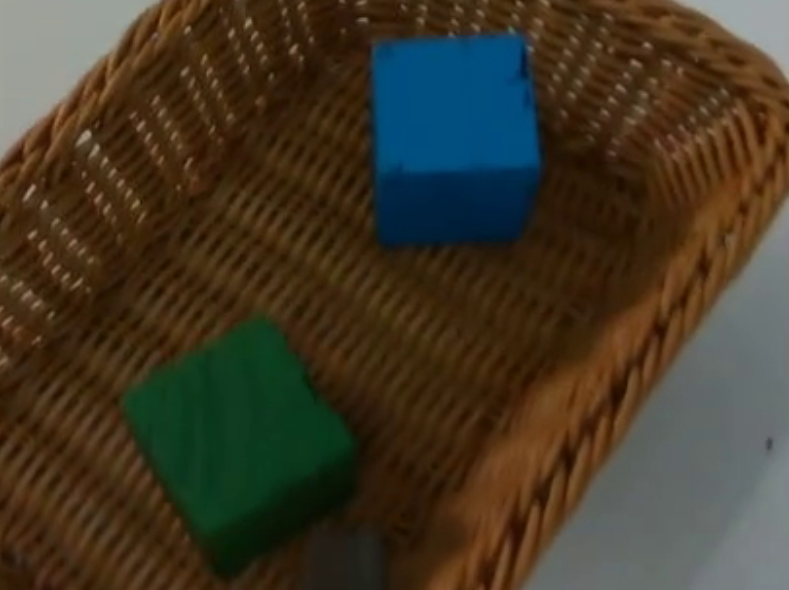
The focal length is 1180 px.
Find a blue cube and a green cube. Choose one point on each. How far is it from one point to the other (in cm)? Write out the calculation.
Blue cube: at (454, 137), depth ≈ 36.2 cm
Green cube: at (252, 458), depth ≈ 31.9 cm
Gap in the image plane ≈ 11.0 cm
Depth gap = 36.2 - 31.9 = 4.3 cm
Total distance = sqrt(gap in the image plane^2 + depth gap^2) = sqrt(11.0^2 + 4.3^2) = 11.8 cm
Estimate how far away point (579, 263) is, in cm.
40.1
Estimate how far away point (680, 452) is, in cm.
38.1
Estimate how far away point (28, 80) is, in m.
0.456
